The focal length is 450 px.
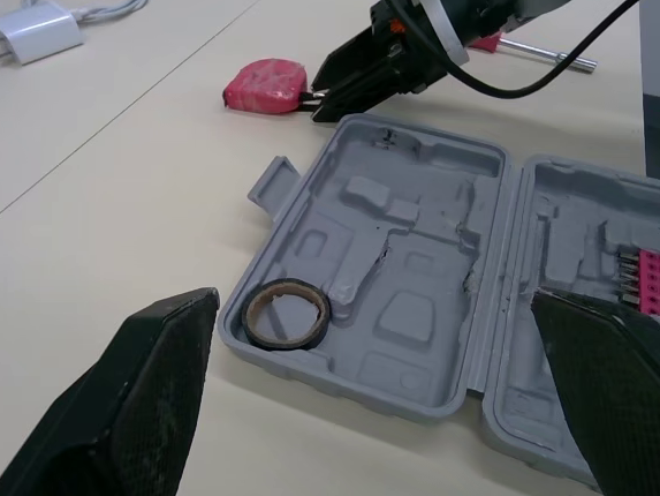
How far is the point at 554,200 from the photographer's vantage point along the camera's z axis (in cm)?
28.7

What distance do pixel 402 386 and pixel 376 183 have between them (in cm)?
12.9

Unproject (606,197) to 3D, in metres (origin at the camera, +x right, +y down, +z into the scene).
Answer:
(0.177, -0.032, 0.286)

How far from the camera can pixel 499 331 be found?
213 mm

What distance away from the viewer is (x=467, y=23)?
283 mm

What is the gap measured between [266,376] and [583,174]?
231 millimetres

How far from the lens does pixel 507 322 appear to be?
8.49 inches

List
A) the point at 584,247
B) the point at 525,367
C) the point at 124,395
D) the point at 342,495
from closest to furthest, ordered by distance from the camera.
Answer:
the point at 124,395, the point at 342,495, the point at 525,367, the point at 584,247

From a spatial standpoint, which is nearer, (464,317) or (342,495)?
(342,495)

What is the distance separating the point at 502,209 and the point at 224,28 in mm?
344

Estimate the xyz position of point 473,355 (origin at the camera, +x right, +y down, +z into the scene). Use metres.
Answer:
(0.067, 0.050, 0.208)

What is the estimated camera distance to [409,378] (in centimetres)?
21.1

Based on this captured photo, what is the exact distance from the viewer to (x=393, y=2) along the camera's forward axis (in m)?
0.271

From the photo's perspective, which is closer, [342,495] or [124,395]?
[124,395]

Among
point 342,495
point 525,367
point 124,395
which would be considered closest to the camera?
point 124,395

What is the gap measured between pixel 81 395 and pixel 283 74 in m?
0.350

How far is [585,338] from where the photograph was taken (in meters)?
0.079

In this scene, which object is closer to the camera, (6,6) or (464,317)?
(464,317)

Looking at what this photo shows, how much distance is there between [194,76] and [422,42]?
0.691ft

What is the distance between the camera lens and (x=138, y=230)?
11.03 inches

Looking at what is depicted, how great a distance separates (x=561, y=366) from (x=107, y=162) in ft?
1.063

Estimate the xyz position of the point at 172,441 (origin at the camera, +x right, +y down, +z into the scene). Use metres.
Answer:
(-0.026, 0.032, 0.073)

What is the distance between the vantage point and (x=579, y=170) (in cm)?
28.5
